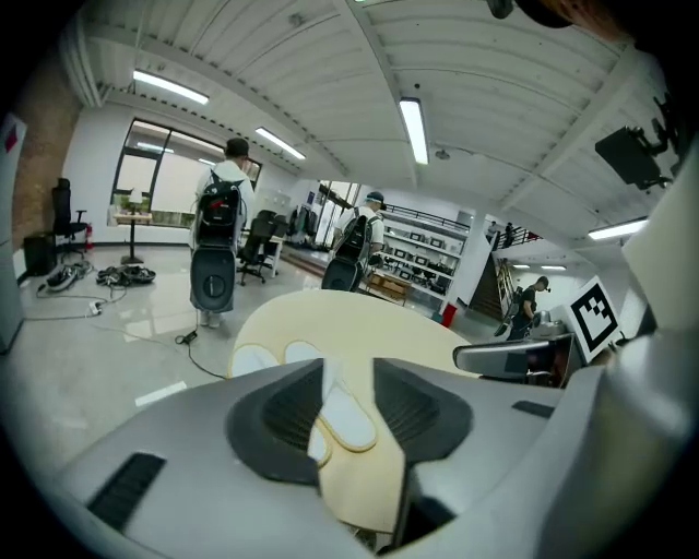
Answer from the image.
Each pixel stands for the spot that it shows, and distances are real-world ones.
[request] Say how far point 327,344 is from point 388,295. No need to be exact. Spell it out.
[reply] two hundred seventy-six centimetres
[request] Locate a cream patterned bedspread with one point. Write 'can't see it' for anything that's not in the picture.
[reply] can't see it
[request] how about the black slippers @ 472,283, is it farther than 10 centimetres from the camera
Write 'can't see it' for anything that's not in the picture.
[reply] can't see it
[request] How far is point 267,273 from where the picture was taken? No need to be exact. Spell it out.
[reply] three hundred one centimetres
